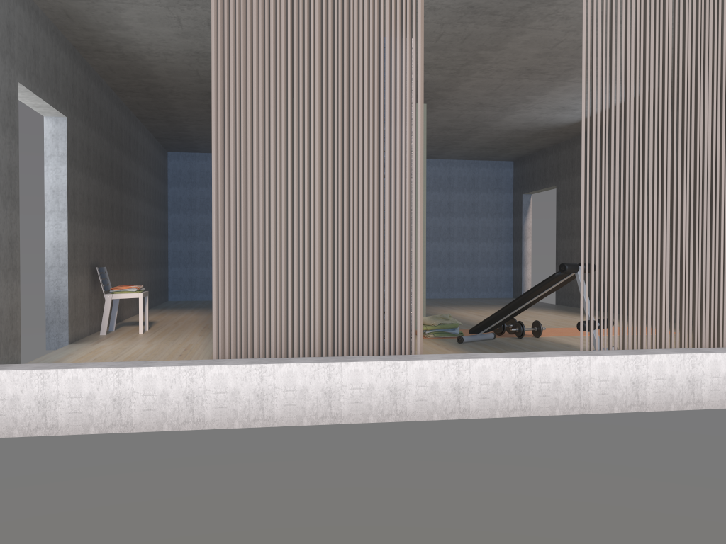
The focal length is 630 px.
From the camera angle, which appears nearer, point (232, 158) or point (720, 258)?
point (232, 158)

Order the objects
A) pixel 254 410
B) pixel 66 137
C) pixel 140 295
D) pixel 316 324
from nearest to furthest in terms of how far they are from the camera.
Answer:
pixel 254 410 < pixel 316 324 < pixel 66 137 < pixel 140 295

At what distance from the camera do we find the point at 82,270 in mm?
6146

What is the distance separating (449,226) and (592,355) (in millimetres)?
9260

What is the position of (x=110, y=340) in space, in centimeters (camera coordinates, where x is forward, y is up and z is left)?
(601, -65, 242)

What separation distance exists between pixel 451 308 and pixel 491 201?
11.6 ft

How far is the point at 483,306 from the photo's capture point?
10.4 metres

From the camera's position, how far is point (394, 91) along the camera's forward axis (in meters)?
3.38

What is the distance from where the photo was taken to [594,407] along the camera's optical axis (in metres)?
3.36

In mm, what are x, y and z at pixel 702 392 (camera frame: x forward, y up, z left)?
(3458, -661, -1870)

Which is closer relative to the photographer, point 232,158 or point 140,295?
point 232,158

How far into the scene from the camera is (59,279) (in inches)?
223

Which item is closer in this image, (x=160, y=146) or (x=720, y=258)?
(x=720, y=258)

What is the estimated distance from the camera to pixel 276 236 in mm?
3306

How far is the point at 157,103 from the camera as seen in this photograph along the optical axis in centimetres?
804

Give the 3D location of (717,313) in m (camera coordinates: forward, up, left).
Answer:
(3.73, -0.25, -2.11)

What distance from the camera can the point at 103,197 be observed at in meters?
6.97

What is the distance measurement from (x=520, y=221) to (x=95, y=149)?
27.1ft

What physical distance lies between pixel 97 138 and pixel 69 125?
98cm

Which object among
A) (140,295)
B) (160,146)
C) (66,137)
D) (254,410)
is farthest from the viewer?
(160,146)

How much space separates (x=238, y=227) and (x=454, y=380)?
136cm

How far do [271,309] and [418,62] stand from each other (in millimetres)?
1542

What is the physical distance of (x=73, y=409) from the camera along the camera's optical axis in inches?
116
